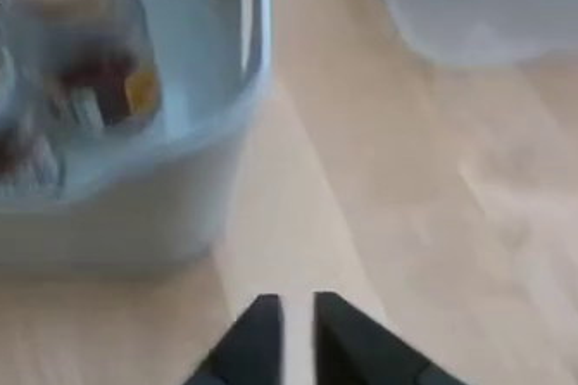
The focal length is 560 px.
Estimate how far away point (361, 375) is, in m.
0.073
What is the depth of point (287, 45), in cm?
22.1
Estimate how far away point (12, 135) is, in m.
0.145
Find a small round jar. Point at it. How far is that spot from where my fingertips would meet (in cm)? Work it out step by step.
Where the fingertips would meet: at (295, 315), depth ≈ 10.9 cm
Small round jar: at (76, 25), depth ≈ 15.0 cm
Ahead = object depth - fingertip depth = 15.0 - 10.9 = 4.1 cm
Right of the fingertips ≈ -5.5 cm
Down from the fingertips ≈ -7.1 cm
Straight-line distance = sqrt(ahead^2 + right^2 + down^2) = sqrt(4.1^2 + (-5.5)^2 + (-7.1)^2) = 9.9 cm
